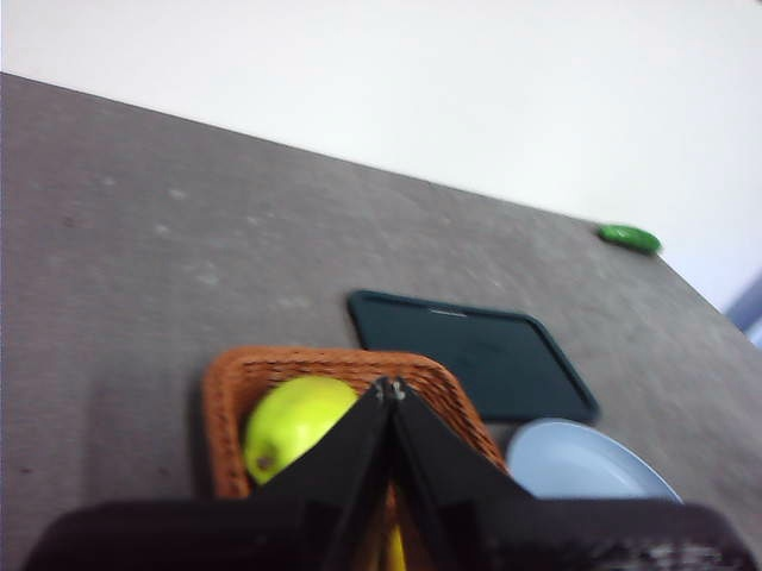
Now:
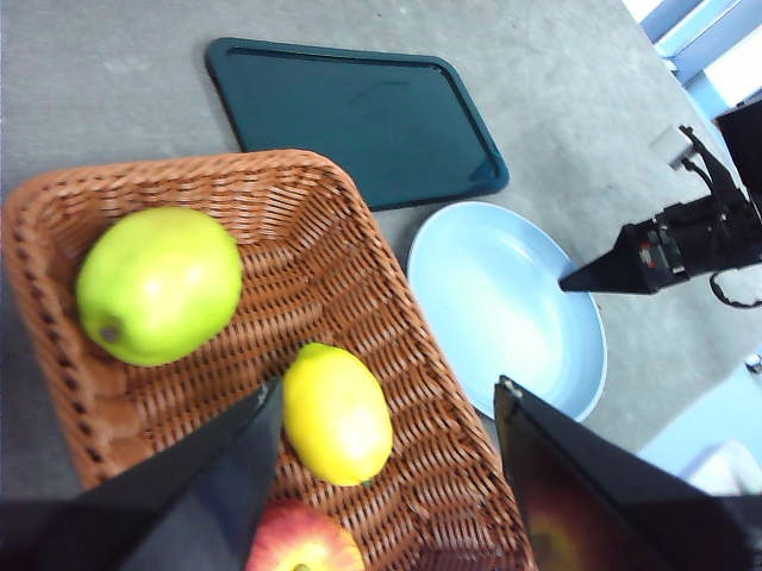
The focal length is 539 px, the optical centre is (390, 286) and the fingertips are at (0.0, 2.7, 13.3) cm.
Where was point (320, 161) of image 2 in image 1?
[433, 364]
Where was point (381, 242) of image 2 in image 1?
[483, 431]
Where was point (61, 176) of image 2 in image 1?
[251, 350]
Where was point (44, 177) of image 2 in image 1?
[241, 349]
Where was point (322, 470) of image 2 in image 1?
out of view
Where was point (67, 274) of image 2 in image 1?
[239, 418]
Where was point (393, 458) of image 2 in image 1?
out of view
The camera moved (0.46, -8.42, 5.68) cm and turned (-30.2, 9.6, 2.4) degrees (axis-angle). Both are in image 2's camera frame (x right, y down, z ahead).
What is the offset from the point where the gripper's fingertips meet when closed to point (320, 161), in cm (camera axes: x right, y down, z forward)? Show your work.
Match in image 1: (433, 364)
Lens distortion: small
With the camera's turn undone = (433, 364) rotated by (30.2, -9.6, -2.4) degrees = (337, 68)
Disparity in y = 68 - 161 = -93 px
Pixels from centre = 68 - 286 = -218 px
Depth = (focal length × move down - pixels from centre × move ahead) / disparity = (539 × (-8.42) - (-218) × 5.68) / (-93) = (-4538.38 - (-1238.24)) / (-93) = -3300.14 / (-93) = 35.5 cm
Right of the camera = (x - centre x) × depth / focal length = (320 - 390) × 35.5 / 539 = -4.6 cm
Down from the camera = (y - centre y) × depth / focal length = (161 - 286) × 35.5 / 539 = -8.2 cm
From the fingertips = (right, down, depth) - fingertips = (-4.6, -8.2, 35.5) - (0.0, 2.7, 13.3) = (-4.6, -10.9, 22.2) cm
Between the fingers? no
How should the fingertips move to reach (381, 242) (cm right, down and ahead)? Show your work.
Match in image 1: (483, 431)
Lens distortion: small
With the camera's turn undone = (483, 431) rotated by (30.2, -9.6, -2.4) degrees = (390, 137)
Disparity in y = 137 - 242 = -105 px
Pixels from centre = 137 - 286 = -149 px
Depth = (focal length × move down - pixels from centre × move ahead) / disparity = (539 × (-8.42) - (-149) × 5.68) / (-105) = (-4538.38 - (-846.32)) / (-105) = -3692.06 / (-105) = 35.2 cm
Right of the camera = (x - centre x) × depth / focal length = (381 - 390) × 35.2 / 539 = -0.6 cm
Down from the camera = (y - centre y) × depth / focal length = (242 - 286) × 35.2 / 539 = -2.9 cm
From the fingertips = (right, down, depth) - fingertips = (-0.6, -2.9, 35.2) - (0.0, 2.7, 13.3) = (-0.6, -5.6, 21.9) cm
Between the fingers? no
